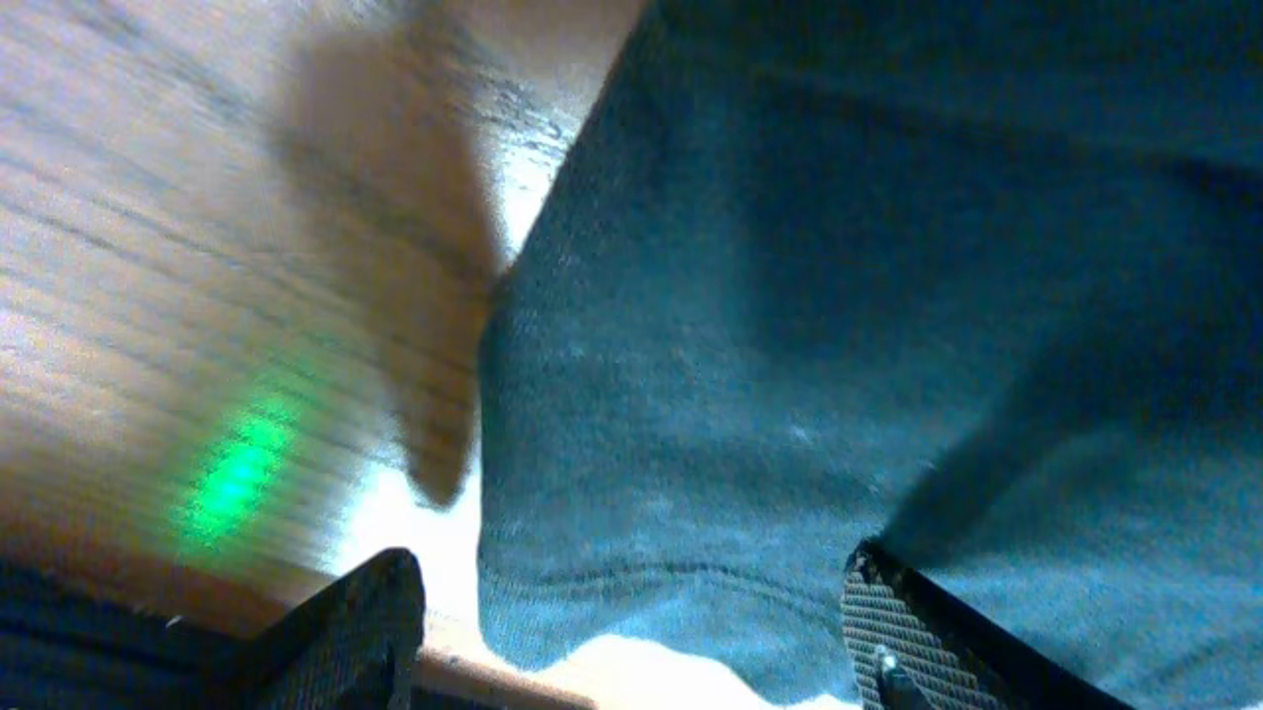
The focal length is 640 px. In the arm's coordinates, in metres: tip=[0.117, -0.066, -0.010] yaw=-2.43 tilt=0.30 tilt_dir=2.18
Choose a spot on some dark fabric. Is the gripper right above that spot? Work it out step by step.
Dark fabric: pixel (879, 318)
Going straight down, the gripper lands at: (630, 570)
Offset right in the image ≈ 0.026 m
Offset up in the image ≈ 0.048 m
Image right, in the arm's axes = (cos(yaw), sin(yaw)) = (cos(-2.43), sin(-2.43)) = (-0.757, -0.653)
Image up, in the arm's axes = (-sin(yaw), cos(yaw)) = (0.653, -0.757)
Move = offset right × image right + offset up × image up = 0.026 × (-0.757, -0.653) + 0.048 × (0.653, -0.757) = (0.012, -0.053) m
Goal = tip + move = (0.117, -0.066) + (0.012, -0.053) = (0.129, -0.119) m
Distance to move = √(0.012² + (-0.053)²) = 0.054 m
Lined up (within 0.02 m)? 0.054 ≥ 0.02, so no
